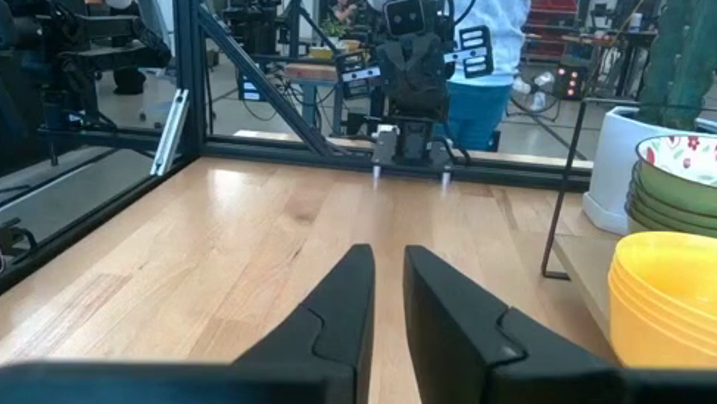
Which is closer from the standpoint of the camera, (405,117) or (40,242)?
(40,242)

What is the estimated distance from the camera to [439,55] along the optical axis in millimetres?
557

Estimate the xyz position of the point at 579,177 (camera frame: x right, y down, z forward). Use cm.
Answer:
(33.6, -3.7, 73.8)

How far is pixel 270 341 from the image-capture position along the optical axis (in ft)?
0.21

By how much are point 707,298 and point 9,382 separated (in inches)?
15.44

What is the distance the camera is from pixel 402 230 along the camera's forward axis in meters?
0.55

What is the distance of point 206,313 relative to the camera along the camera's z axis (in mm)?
380

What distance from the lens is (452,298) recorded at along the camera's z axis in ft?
0.26

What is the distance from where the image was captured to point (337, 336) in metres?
0.06

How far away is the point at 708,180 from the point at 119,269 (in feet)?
1.69

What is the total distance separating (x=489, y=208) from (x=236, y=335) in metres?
0.39

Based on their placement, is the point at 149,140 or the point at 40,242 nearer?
the point at 40,242

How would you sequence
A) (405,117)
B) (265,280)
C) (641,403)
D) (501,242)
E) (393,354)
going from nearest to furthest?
(641,403)
(393,354)
(265,280)
(501,242)
(405,117)

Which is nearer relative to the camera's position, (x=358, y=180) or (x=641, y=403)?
(x=641, y=403)

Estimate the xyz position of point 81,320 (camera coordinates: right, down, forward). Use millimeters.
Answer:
(-215, 92, 360)

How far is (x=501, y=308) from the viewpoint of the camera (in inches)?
2.93

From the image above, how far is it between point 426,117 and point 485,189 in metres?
0.14

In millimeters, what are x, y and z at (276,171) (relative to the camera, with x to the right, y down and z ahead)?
(-127, -46, 728)

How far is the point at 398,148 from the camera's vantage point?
737 millimetres

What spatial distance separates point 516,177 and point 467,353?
2.302ft

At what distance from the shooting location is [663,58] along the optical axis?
558mm

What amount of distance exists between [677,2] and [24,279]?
72.6cm

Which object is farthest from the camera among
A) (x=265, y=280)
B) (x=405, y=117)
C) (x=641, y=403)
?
(x=405, y=117)
